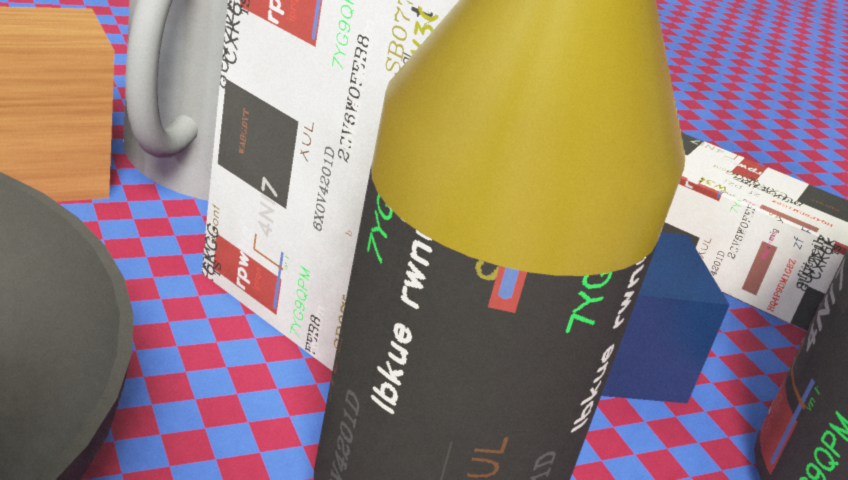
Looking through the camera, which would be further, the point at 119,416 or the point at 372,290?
the point at 119,416

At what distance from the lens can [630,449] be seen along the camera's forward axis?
0.305 m

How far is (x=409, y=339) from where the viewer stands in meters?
0.201

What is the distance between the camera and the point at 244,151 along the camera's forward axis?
0.305 meters

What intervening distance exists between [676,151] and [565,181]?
28mm

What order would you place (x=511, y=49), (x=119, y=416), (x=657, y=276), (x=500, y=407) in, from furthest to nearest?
1. (x=657, y=276)
2. (x=119, y=416)
3. (x=500, y=407)
4. (x=511, y=49)

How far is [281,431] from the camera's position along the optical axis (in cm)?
28.3

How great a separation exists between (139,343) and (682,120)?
0.342 metres

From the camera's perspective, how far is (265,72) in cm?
28.9

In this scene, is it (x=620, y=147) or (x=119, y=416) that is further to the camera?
(x=119, y=416)

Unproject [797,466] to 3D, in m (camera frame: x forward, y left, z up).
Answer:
(0.280, -0.103, -0.063)

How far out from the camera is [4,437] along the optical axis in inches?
9.71

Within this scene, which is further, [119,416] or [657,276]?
[657,276]

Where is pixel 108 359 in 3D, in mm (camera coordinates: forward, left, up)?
(235, 73, -28)

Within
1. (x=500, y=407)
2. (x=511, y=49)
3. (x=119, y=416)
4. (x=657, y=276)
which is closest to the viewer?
(x=511, y=49)

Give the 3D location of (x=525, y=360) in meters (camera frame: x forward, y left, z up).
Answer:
(0.196, -0.020, -0.023)

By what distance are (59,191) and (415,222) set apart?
0.691ft

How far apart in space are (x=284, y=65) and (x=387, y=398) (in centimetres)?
11.4

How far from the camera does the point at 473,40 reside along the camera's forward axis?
0.596 ft

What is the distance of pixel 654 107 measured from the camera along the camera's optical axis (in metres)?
0.184

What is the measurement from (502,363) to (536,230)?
0.030m

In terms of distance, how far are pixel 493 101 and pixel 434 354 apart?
5.2 cm

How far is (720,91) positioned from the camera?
23.40 inches
